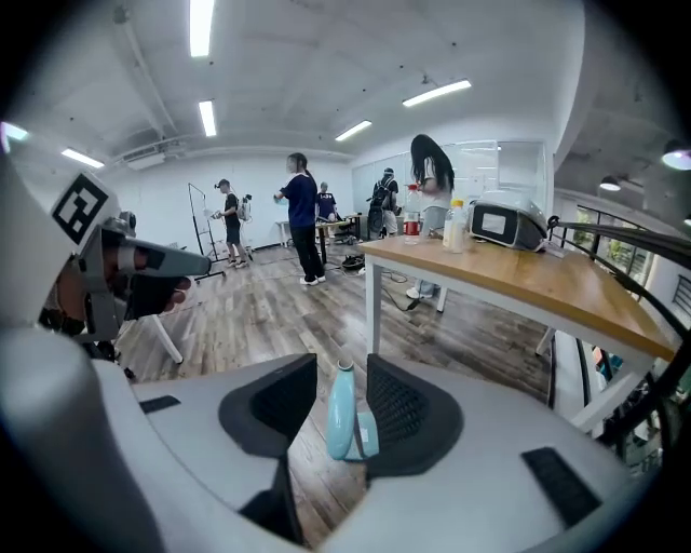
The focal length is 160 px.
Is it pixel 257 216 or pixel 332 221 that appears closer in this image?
pixel 332 221

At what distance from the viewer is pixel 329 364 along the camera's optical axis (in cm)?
96.6

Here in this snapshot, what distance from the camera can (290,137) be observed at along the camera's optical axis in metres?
3.670

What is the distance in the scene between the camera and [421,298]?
161.3 centimetres

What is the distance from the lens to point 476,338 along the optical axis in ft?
3.280

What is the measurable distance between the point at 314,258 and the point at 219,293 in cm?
147.2

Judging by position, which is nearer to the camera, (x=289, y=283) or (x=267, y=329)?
(x=267, y=329)

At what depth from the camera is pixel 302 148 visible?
385.3 centimetres

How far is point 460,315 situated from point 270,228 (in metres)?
4.860

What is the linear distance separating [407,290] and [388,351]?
95.8 cm

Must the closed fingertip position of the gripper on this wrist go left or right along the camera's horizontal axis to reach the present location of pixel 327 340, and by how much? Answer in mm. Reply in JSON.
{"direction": "left", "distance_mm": 112}

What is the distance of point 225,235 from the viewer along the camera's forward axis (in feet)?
12.390

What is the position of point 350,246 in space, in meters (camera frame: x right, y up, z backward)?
(0.169, 0.681, -4.004)

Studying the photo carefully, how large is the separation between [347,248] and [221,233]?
3380mm

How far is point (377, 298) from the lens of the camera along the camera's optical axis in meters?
0.724

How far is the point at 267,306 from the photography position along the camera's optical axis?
5.439ft

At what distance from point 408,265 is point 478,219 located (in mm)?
524

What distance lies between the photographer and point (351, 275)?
229.6 centimetres

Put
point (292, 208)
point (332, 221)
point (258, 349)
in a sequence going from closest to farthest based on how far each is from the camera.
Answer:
1. point (258, 349)
2. point (292, 208)
3. point (332, 221)

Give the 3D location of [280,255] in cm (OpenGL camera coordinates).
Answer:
(-150.1, 44.5, -370.7)

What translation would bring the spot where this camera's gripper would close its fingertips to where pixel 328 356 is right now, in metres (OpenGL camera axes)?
(-0.092, -0.505, -0.921)

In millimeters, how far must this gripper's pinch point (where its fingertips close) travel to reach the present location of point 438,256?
465

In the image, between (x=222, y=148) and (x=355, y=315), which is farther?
(x=222, y=148)

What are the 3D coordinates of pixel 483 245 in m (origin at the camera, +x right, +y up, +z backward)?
(0.591, 0.121, -0.562)

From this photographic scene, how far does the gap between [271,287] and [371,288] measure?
1.772m

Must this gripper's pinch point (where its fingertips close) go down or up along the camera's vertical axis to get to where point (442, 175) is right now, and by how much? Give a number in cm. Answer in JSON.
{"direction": "up", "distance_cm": 88.2}

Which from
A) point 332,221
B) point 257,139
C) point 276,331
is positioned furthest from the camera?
point 257,139
